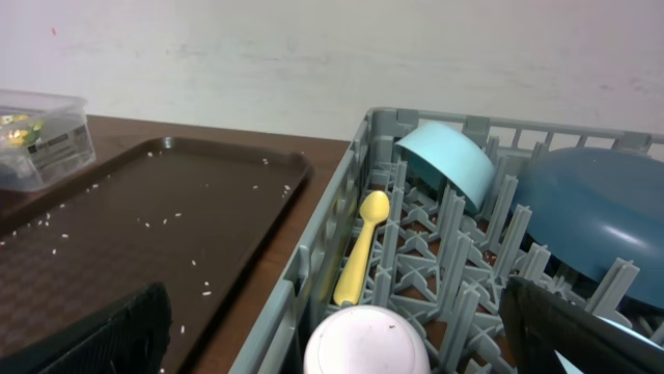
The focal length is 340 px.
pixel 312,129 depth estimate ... 62.5cm
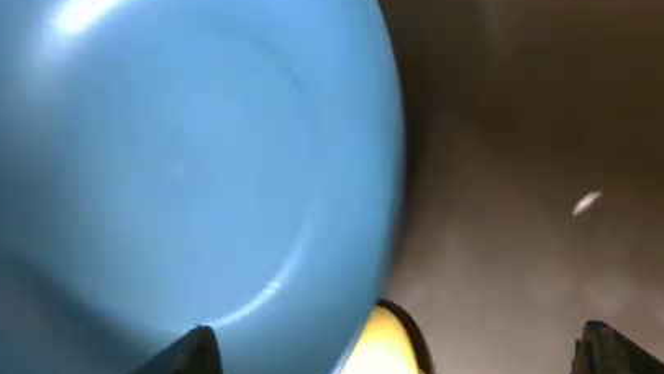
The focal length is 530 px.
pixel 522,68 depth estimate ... 15.9cm
